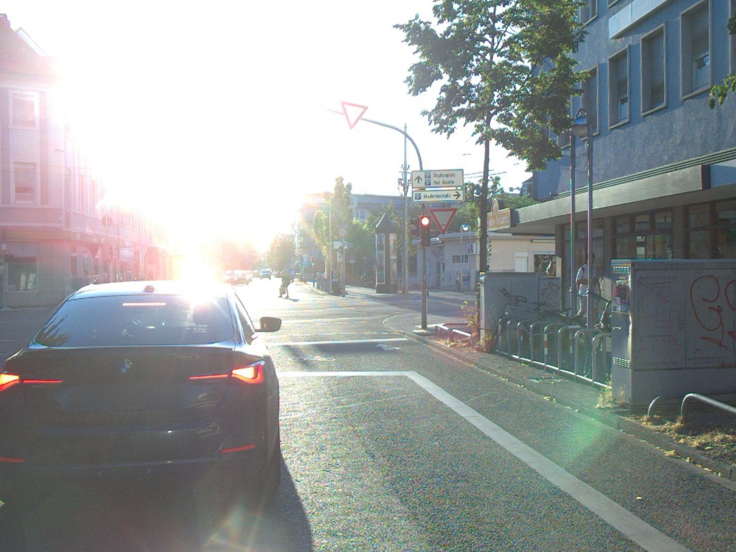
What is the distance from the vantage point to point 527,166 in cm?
1786

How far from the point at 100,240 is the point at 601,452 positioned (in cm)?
4483

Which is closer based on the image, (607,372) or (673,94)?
(607,372)

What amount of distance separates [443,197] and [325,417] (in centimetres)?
1430

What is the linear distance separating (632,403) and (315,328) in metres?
14.4

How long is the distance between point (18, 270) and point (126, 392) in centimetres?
3922

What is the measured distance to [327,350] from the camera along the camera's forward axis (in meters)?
16.0

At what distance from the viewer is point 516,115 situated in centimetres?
1677

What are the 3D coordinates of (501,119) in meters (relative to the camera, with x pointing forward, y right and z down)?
(15.98, 2.78, -3.10)

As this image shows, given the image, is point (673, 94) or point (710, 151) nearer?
point (710, 151)

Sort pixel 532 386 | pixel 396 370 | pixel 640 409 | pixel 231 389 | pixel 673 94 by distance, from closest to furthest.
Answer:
pixel 231 389, pixel 640 409, pixel 532 386, pixel 396 370, pixel 673 94

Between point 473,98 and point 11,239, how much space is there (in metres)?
31.4

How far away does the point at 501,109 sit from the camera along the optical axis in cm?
1634

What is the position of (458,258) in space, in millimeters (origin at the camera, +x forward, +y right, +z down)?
(58293, 6803, -1234)

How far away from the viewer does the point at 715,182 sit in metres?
12.9

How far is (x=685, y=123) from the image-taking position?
54.4 feet

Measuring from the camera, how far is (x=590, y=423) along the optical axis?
818 centimetres

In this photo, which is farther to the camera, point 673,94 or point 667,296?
point 673,94

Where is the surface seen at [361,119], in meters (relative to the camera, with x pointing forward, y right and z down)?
(21.69, -0.17, -4.18)

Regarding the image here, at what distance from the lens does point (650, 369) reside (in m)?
8.75

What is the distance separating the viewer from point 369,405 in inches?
364

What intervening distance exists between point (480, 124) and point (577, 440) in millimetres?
9439

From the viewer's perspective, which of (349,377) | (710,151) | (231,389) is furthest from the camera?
(710,151)
